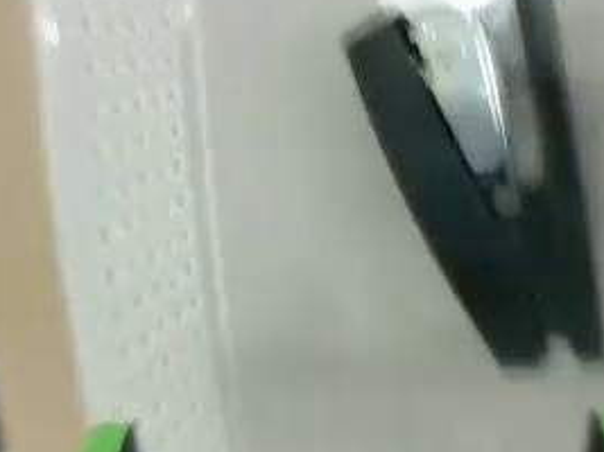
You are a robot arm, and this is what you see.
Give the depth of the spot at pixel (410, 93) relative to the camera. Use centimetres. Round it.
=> ~23 cm
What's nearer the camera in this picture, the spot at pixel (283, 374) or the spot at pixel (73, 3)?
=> The spot at pixel (73, 3)
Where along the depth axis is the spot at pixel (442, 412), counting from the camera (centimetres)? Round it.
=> ~28 cm
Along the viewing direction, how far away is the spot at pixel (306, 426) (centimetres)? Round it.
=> ~29 cm
